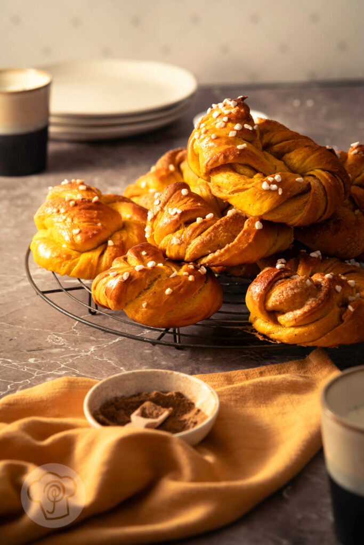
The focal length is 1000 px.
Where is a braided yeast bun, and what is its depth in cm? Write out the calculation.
Position in the image: (266, 166)
Edges: (192, 131), (340, 203)
Size in the image = √((340 − 192)² + (203 − 131)²) = 165 px
Real size ≈ 12.1 cm
Distance from the camera = focal length × real size / size in the image = 1000 × 12.1 / 165 = 73.3 cm
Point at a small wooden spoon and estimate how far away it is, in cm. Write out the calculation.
Position in the image: (148, 421)
Edges: (123, 426), (171, 409)
Size in the image = √((171 − 123)² + (426 − 409)²) = 51 px
Real size ≈ 3.1 cm
Distance from the camera = focal length × real size / size in the image = 1000 × 3.1 / 51 = 60.8 cm
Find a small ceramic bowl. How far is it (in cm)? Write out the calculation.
Position in the image: (160, 384)
Edges: (92, 387), (219, 404)
Size in the image = √((219 − 92)² + (404 − 387)²) = 128 px
Real size ≈ 8.1 cm
Distance from the camera = focal length × real size / size in the image = 1000 × 8.1 / 128 = 63.3 cm
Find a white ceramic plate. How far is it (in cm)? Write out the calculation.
Position in the image: (116, 87)
Edges: (51, 89), (196, 84)
Size in the image = √((196 − 51)² + (89 − 84)²) = 145 px
Real size ≈ 19.1 cm
Distance from the camera = focal length × real size / size in the image = 1000 × 19.1 / 145 = 131.7 cm
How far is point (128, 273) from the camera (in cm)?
71.4
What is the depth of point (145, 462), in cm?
58.0
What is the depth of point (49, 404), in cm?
64.8
